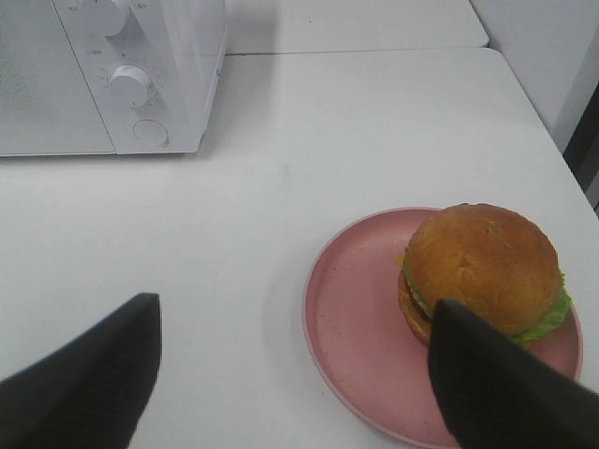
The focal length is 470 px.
[request] quick check: the burger seen at [482, 271] left or right of the tool tip
Answer in a sentence.
[reply] Relative to my fingers, the burger seen at [482, 271] is on my right.
[request] What is the projected distance from the fingertips to the pink plate seen at [356, 327] along the approach direction, in m? No need to be exact. Answer in a sentence.
[reply] For the fingertips to be even with the pink plate seen at [356, 327], the arm must advance 0.21 metres.
[request] Is the burger seen at [482, 271] still farther away than 0.07 metres along the line the tool tip is pointing? Return a boolean.
[reply] true
[request] Do we move right or left to line up with the pink plate seen at [356, 327]? Answer in a sentence.
[reply] For alignment with the pink plate seen at [356, 327], the direction of travel is right.
